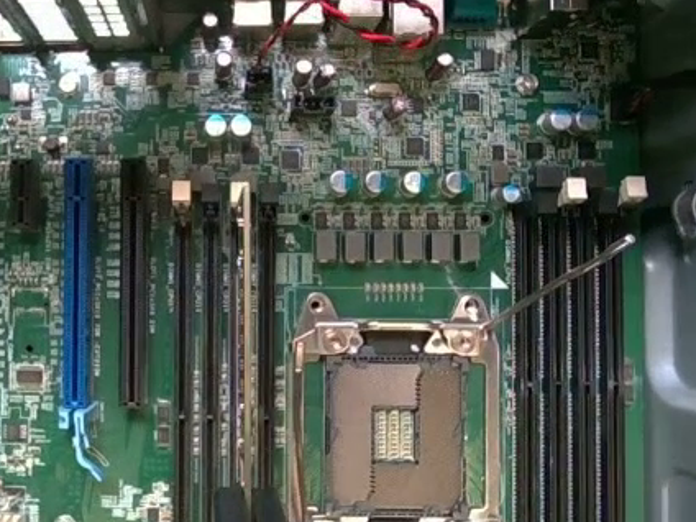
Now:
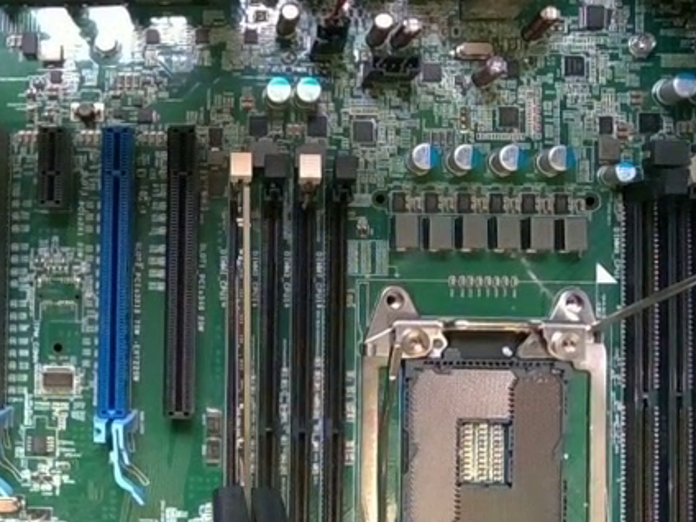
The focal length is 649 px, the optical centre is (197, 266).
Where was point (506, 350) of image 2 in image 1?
[414, 347]
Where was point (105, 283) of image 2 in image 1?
[69, 292]
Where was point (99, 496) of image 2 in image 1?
[66, 476]
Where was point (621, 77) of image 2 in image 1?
[510, 112]
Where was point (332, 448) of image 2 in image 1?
[263, 433]
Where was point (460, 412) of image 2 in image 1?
[374, 400]
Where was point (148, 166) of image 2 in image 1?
[106, 191]
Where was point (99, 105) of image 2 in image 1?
[63, 139]
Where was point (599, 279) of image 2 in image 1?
[493, 285]
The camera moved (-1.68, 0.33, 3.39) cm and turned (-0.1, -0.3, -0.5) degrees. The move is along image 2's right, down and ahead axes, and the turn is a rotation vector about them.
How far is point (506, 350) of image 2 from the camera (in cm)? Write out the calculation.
Same point in image 1: (414, 347)
Lens distortion: small
Corrected for the turn = (414, 347) rotated by (0.1, 0.3, 0.5) degrees = (417, 348)
Disparity in x = 417 − 506 = -89 px
Pixels from centre = 417 − 197 = 220 px
Depth = (focal length × move right − pixels from centre × move ahead) / disparity = (649 × (-1.68) − 220 × 3.39) / (-89) = (-1090.32 − 745.8) / (-89) = -1836.12 / (-89) = 20.6 cm
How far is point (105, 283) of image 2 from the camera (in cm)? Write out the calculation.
Same point in image 1: (69, 292)
Lens distortion: small
Corrected for the turn = (69, 292) rotated by (0.1, 0.3, 0.5) degrees = (72, 290)
Disparity in x = 72 − 105 = -33 px
Pixels from centre = 72 − 197 = -125 px
Depth = (focal length × move right − pixels from centre × move ahead) / disparity = (649 × (-1.68) − (-125) × 3.39) / (-33) = (-1090.32 − (-423.75)) / (-33) = -666.57 / (-33) = 20.2 cm
